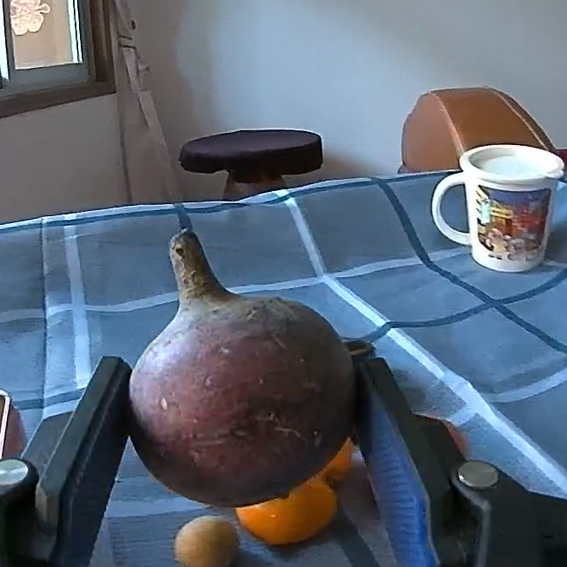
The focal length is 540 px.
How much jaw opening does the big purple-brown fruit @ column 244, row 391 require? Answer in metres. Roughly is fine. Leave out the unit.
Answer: 0.04
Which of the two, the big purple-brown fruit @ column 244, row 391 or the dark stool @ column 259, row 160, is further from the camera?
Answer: dark stool
